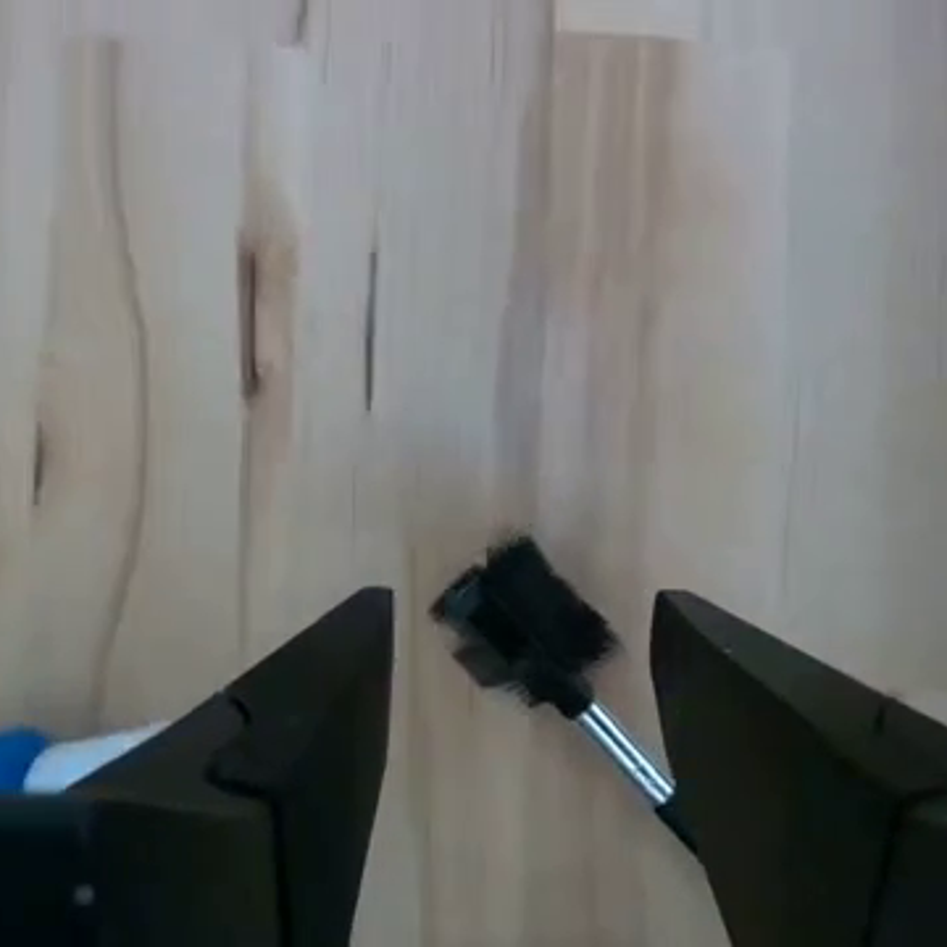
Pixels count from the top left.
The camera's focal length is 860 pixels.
**sideways and vertical correction to aim the gripper at the brush? Report lengths in centimetres. Round it. Answer in a sentence.**
The gripper is lined up with the brush once it moves 1 cm to the right and 2 cm down.

**After a 5 cm push forward along its pointing axis, is the end effector still shy of the brush? (Y/N)**
N

